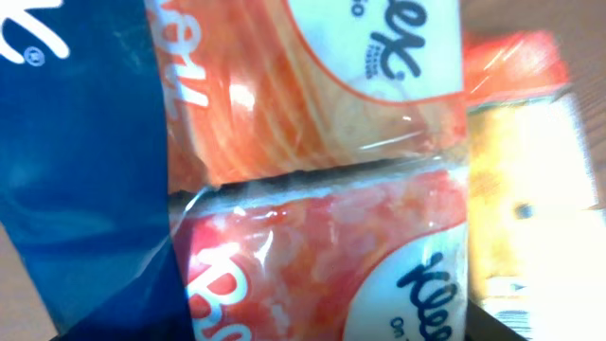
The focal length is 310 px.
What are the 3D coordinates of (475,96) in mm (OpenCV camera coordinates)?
(125, -52, 217)

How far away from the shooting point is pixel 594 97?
242 mm

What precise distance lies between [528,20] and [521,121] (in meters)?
0.109

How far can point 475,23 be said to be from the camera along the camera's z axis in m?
0.256

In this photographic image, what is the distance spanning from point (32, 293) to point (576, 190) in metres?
0.418

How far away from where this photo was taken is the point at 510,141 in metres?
0.208

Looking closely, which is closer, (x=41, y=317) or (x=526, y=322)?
(x=526, y=322)

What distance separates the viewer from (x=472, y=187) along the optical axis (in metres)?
0.216

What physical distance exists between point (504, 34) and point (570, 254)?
0.579ft

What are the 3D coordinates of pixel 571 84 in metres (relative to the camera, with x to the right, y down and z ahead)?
(0.218, -0.068, 0.245)

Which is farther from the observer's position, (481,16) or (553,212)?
(481,16)

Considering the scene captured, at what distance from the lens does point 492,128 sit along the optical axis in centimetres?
21.2

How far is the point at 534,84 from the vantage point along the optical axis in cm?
20.9

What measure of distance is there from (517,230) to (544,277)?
32 millimetres

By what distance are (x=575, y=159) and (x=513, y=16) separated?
0.433 ft

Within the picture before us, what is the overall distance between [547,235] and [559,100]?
91mm

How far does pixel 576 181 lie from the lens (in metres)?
0.202

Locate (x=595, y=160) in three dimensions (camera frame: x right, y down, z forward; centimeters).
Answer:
(22.8, -0.7, 23.6)

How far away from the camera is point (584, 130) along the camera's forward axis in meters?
0.239

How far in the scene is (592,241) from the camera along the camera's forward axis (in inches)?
7.80
